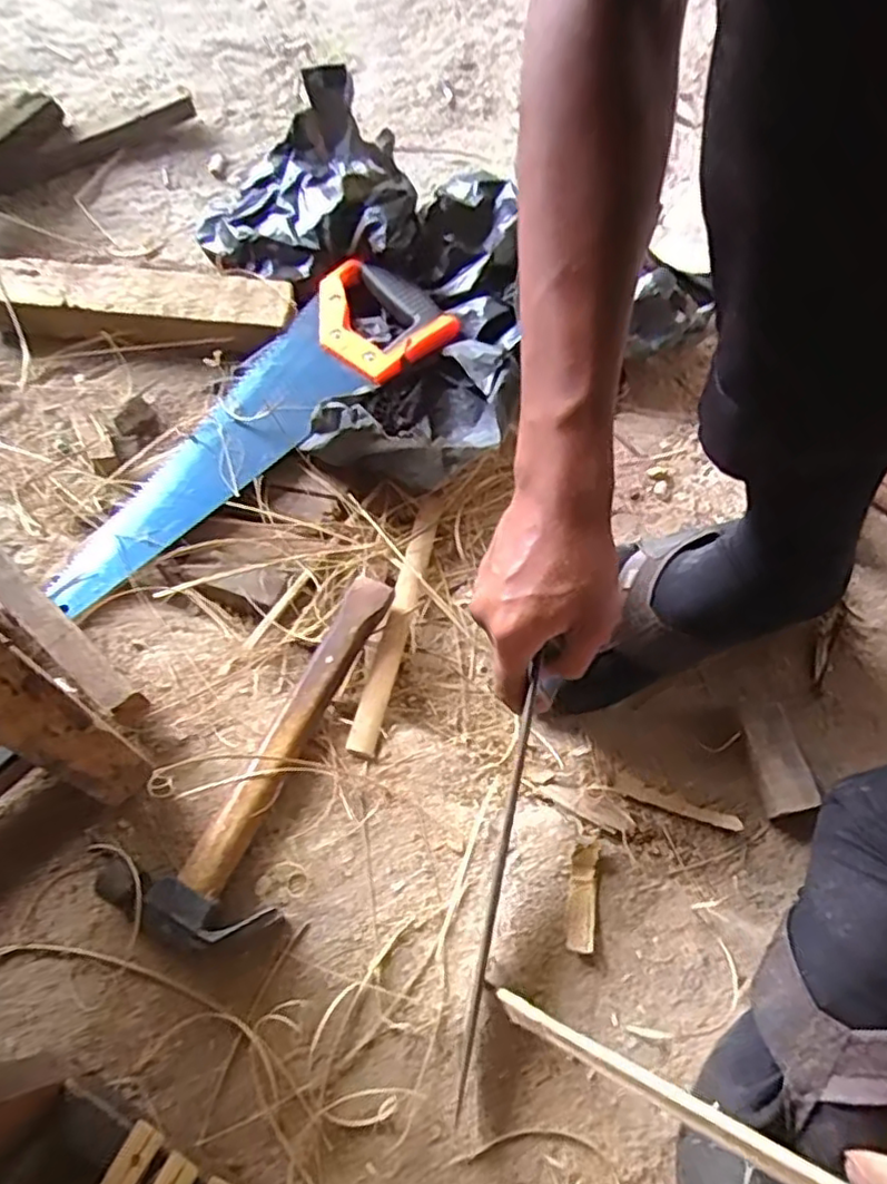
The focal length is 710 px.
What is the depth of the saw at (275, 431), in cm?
55.7
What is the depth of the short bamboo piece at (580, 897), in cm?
41.1
